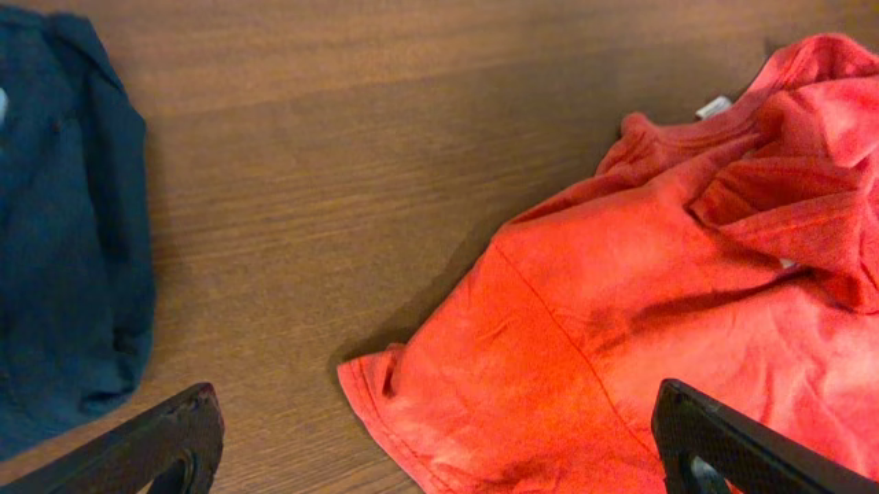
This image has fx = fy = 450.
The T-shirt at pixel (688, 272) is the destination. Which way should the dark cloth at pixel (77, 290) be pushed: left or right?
Right.
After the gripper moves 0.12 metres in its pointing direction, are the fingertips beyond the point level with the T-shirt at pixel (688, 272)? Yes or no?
No.
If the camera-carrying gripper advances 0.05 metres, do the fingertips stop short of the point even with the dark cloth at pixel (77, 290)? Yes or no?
Yes.
